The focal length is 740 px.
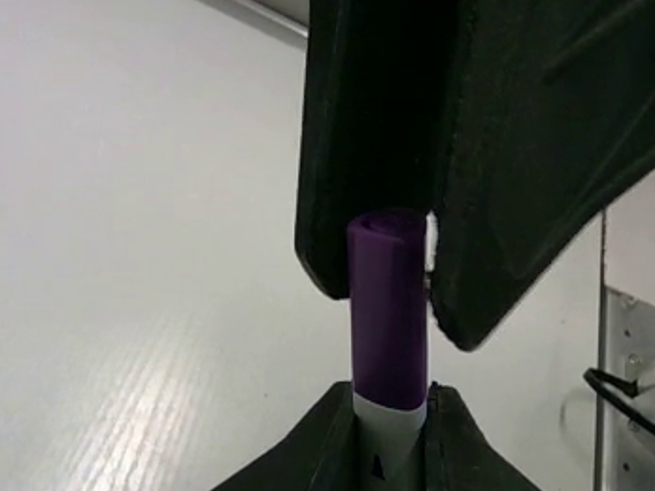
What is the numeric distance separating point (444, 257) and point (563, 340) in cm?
50.0

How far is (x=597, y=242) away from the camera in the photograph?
2.093 ft

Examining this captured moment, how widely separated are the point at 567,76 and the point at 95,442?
368 mm

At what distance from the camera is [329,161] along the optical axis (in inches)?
4.30

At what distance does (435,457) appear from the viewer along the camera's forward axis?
0.324 ft

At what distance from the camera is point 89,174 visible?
50.5 cm

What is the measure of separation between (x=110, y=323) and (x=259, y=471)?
1.214 feet

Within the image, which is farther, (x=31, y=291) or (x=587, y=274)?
(x=587, y=274)

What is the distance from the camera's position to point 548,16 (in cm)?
9.0

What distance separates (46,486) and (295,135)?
314mm

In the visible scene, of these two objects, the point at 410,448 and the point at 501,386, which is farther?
the point at 501,386

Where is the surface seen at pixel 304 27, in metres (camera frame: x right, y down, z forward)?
(-0.017, -0.192, 0.681)

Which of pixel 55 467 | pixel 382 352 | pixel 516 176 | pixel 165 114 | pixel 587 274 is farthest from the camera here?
pixel 587 274

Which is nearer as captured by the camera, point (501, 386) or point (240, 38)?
point (501, 386)

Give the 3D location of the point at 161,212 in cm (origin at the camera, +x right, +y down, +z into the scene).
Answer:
(-10.7, -2.0, 50.6)

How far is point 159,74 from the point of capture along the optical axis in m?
0.578

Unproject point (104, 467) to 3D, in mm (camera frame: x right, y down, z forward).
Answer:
(-117, 118, 398)

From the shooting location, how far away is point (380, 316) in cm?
11.1

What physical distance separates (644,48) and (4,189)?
44.1 centimetres

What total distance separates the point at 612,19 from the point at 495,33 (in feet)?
0.065

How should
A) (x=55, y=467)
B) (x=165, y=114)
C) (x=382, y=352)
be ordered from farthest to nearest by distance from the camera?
(x=165, y=114), (x=55, y=467), (x=382, y=352)

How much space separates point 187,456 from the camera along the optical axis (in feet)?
1.362

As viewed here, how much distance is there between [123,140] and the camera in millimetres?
530
